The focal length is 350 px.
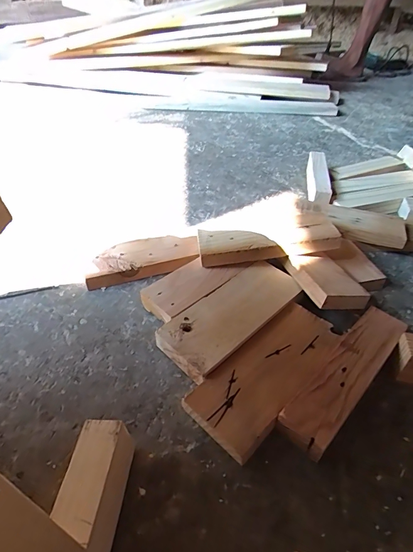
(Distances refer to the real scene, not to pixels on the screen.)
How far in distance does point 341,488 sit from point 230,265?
29.0cm

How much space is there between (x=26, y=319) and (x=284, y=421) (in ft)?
1.139

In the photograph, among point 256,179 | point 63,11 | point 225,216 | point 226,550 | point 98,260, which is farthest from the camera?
point 63,11

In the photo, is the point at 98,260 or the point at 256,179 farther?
the point at 256,179

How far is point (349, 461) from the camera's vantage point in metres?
0.338

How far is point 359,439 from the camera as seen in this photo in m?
0.354

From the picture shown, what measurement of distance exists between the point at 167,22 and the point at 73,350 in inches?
60.82

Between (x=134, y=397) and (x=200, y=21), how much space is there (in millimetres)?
1615

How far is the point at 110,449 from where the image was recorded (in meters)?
0.288

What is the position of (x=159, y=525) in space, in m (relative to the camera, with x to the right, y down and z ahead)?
(-0.040, 0.208, 0.292)

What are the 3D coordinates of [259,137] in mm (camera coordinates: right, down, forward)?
(158, -411, 1037)

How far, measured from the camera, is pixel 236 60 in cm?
144.9

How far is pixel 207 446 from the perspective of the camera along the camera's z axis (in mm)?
343

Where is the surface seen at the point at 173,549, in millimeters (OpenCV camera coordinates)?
(-26, 219, 280)

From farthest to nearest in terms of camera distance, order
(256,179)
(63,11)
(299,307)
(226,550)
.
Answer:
(63,11), (256,179), (299,307), (226,550)

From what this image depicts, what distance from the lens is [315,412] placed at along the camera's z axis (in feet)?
1.108

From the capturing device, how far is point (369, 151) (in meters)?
0.993

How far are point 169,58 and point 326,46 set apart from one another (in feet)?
4.734

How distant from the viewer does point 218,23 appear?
136.7 cm

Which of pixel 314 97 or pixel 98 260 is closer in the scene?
pixel 98 260

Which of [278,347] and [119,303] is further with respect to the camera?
[119,303]

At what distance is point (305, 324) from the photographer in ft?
1.449

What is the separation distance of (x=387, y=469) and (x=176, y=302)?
0.284m
